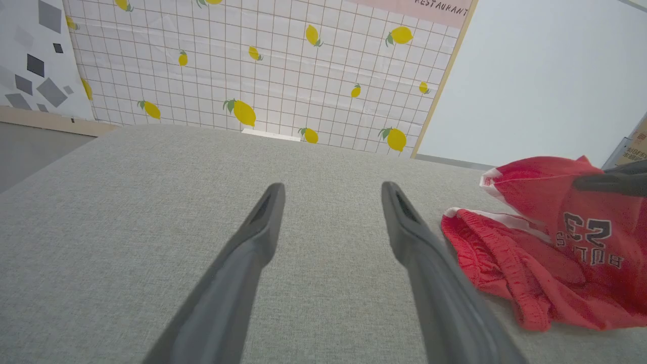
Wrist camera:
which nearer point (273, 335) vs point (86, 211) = point (273, 335)
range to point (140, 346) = 15.1 cm
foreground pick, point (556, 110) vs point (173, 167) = point (173, 167)
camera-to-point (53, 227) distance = 21.2 cm
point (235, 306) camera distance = 6.2 cm
